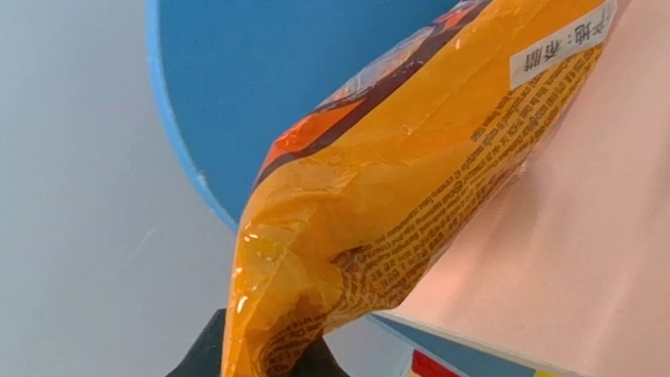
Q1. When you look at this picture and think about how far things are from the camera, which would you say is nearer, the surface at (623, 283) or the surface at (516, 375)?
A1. The surface at (623, 283)

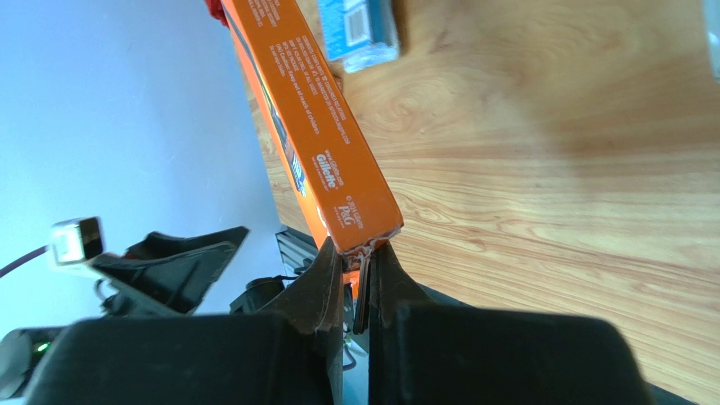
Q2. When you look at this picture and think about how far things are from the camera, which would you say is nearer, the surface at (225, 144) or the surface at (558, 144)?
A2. The surface at (558, 144)

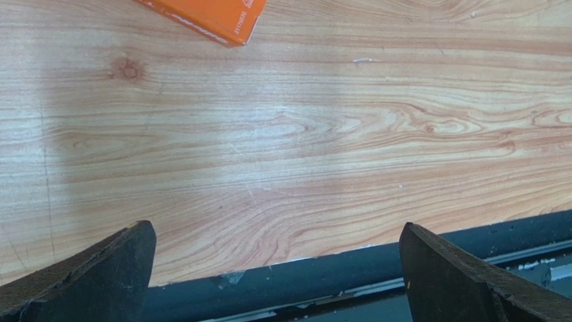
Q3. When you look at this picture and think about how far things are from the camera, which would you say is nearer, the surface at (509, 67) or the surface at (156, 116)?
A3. The surface at (156, 116)

